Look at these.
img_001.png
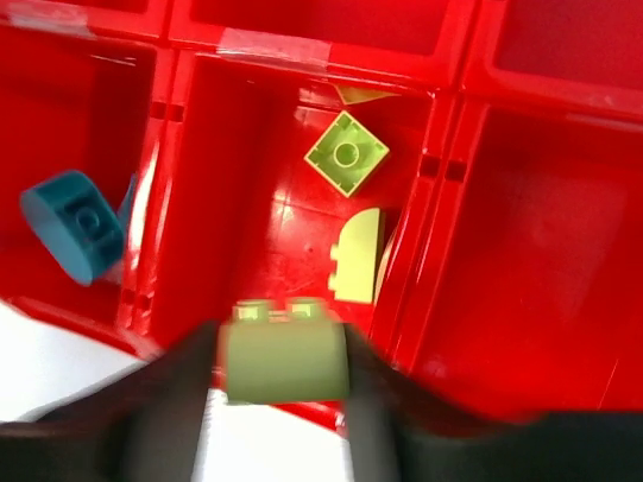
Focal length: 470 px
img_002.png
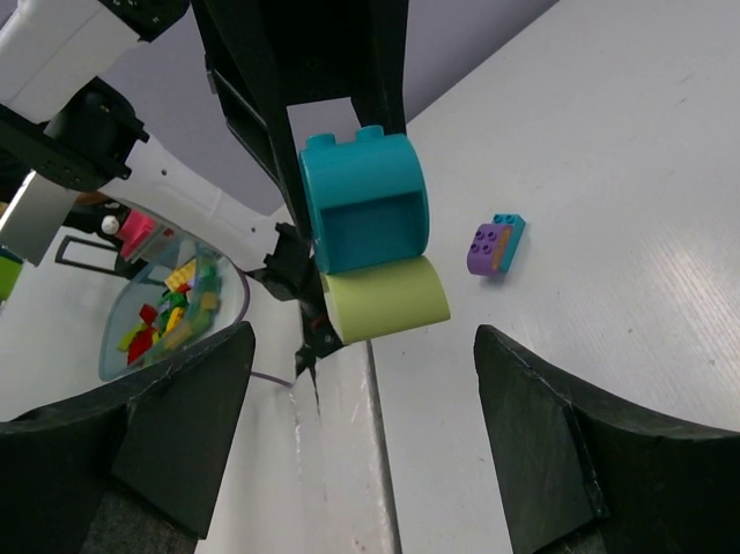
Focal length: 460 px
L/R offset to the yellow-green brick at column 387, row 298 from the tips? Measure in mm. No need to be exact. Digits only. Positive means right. +8
